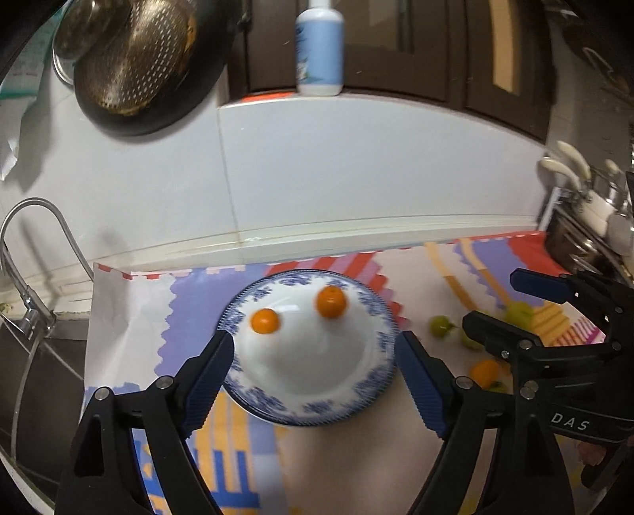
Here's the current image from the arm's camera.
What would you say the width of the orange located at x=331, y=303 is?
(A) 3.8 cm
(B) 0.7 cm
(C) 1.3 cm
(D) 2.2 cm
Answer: (A) 3.8 cm
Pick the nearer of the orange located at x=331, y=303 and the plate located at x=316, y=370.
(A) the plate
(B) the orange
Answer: (A) the plate
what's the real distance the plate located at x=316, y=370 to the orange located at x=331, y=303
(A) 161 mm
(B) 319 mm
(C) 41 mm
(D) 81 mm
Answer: (D) 81 mm
